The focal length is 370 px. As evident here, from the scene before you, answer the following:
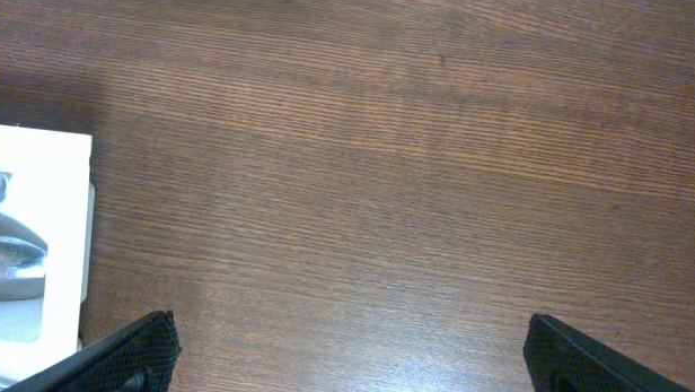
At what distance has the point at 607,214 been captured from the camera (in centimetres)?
25.5

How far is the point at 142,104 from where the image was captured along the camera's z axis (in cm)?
24.3

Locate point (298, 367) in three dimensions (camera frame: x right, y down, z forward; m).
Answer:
(-0.033, 0.116, 0.247)

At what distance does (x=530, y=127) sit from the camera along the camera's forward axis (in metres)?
0.25

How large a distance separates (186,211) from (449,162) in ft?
0.59

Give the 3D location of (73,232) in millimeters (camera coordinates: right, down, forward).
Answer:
(-145, 19, 192)

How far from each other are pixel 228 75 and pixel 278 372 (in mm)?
203

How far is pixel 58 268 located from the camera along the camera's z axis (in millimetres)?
192

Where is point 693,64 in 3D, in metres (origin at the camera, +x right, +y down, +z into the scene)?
(0.245, -0.093, 0.257)

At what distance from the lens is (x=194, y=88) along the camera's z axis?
24.4 centimetres

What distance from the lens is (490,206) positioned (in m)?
0.25

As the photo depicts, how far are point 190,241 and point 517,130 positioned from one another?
23.5 centimetres

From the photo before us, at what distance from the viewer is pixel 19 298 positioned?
9.20 inches

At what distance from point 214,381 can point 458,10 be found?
11.88 inches

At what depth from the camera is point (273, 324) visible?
0.807 feet

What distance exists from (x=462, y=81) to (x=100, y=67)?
24.3 centimetres

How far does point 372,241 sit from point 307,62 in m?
0.13

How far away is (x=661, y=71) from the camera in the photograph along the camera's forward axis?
256mm
